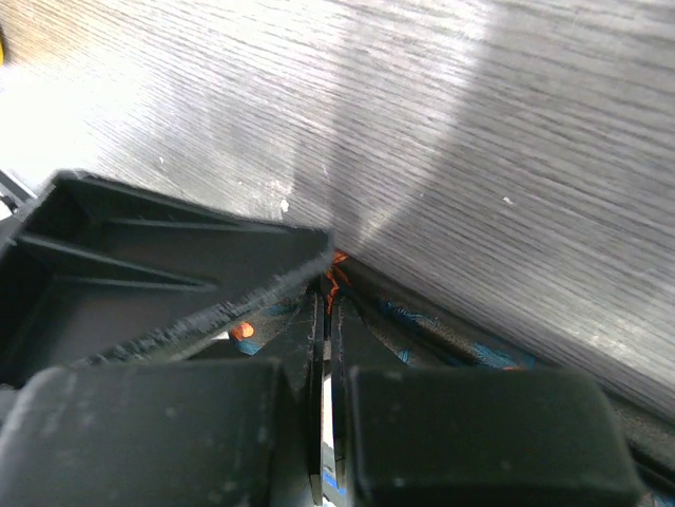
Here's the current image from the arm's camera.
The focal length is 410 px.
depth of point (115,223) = 13 centimeters
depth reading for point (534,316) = 11 centimeters
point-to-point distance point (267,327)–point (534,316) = 9 centimeters
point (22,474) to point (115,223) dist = 11 centimeters
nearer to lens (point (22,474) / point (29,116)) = point (22,474)
